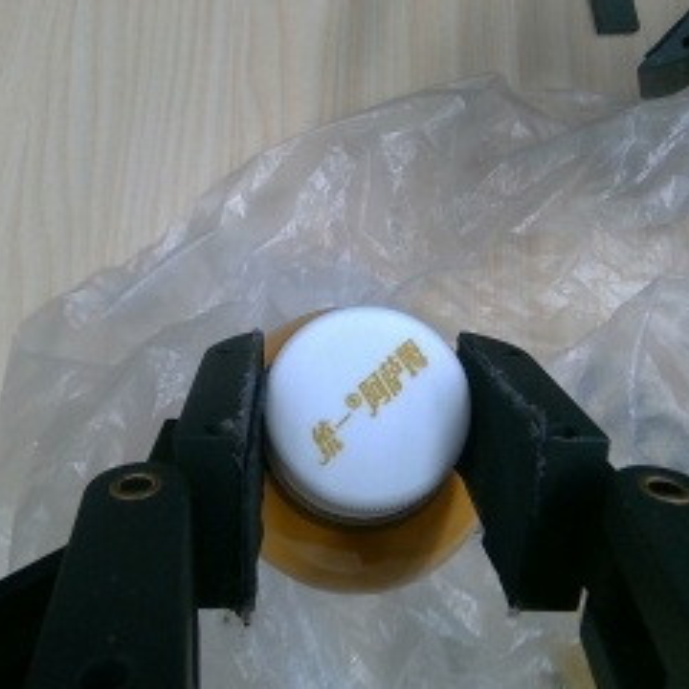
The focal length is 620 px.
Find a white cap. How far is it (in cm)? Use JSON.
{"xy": [368, 383], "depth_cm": 9.2}
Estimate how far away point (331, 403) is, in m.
0.091
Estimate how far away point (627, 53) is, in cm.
30.9
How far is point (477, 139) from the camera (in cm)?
26.9
